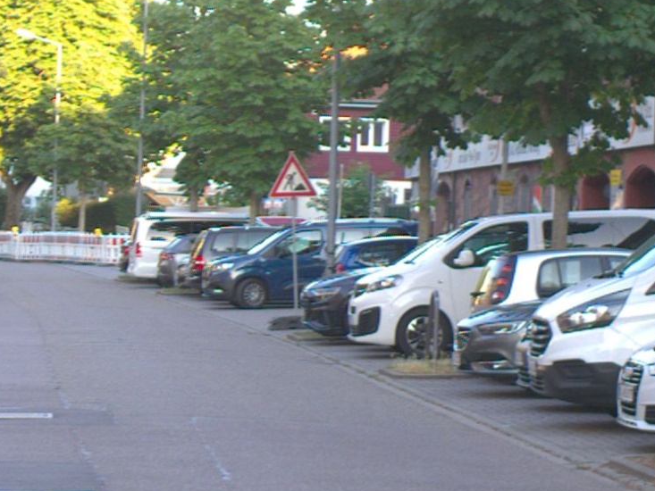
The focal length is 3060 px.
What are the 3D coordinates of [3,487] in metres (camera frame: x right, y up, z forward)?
(-2.01, -1.49, 18.95)

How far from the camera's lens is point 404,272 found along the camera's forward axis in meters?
41.1

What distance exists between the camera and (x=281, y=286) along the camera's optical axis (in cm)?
6295

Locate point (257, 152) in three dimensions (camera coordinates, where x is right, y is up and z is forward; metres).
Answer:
(-1.66, 2.21, 73.29)

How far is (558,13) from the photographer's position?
3398 centimetres

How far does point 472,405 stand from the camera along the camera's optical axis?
30376 millimetres

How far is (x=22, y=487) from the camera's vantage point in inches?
743

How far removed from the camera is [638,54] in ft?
112

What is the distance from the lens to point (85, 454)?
21815mm

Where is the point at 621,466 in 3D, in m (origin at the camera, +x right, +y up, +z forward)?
(2.15, -1.61, 22.59)

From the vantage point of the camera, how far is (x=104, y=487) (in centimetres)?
1897

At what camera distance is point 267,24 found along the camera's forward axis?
7357 centimetres
